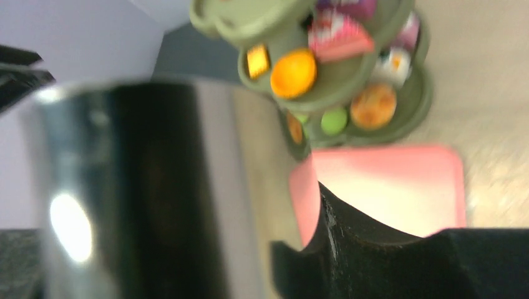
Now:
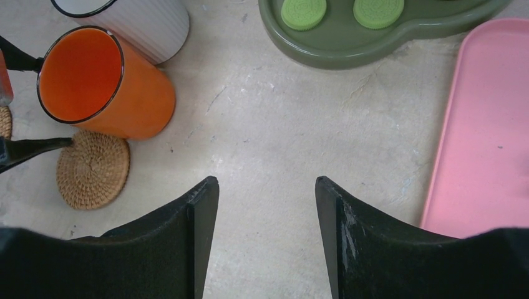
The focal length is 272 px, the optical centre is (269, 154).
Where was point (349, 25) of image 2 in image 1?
[339, 131]
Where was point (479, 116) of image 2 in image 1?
[424, 177]
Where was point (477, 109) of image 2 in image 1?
[423, 173]
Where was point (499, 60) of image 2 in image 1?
[432, 139]
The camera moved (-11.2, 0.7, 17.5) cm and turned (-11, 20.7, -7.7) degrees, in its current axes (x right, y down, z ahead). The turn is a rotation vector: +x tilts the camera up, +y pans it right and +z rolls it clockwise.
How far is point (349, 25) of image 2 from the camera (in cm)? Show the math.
Match in image 1: (339, 131)
Lens distortion: small
With the camera's turn undone = (339, 131) rotated by (11, -20.7, 7.7) degrees = (246, 81)
Shift in x = 246 - 349 = -103 px
Pixels from centre = 246 - 269 = -23 px
Depth = (focal length * move right - pixels from centre * move ahead) / shift = (272 * (-11.2) - (-23) * 17.5) / (-103) = (-3046.4 - (-402.5)) / (-103) = -2643.9 / (-103) = 25.7 cm
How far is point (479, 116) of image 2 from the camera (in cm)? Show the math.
Match in image 1: (424, 177)
Lens distortion: small
With the camera's turn undone = (424, 177) rotated by (11, -20.7, 7.7) degrees = (311, 137)
Shift in x = 311 - 479 = -168 px
Pixels from centre = 311 - 269 = 42 px
Depth = (focal length * move right - pixels from centre * move ahead) / shift = (272 * (-11.2) - 42 * 17.5) / (-168) = (-3046.4 - 735) / (-168) = -3781.4 / (-168) = 22.5 cm
